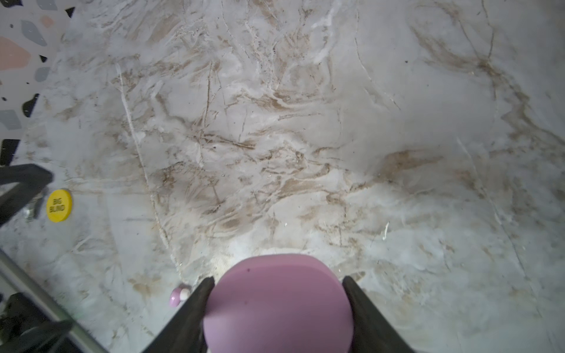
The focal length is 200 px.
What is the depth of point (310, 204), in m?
0.236
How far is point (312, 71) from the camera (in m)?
0.252
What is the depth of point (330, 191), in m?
0.232
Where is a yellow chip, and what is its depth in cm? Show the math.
Position in the image: (59, 201)
Edge pixels: (59, 189), (59, 221)
Span in the image = 221 - 189 = 32 px
Physical span: about 4.9 cm
Depth = focal length * physical span / span in the image = 200 * 4.9 / 32 = 30.6 cm
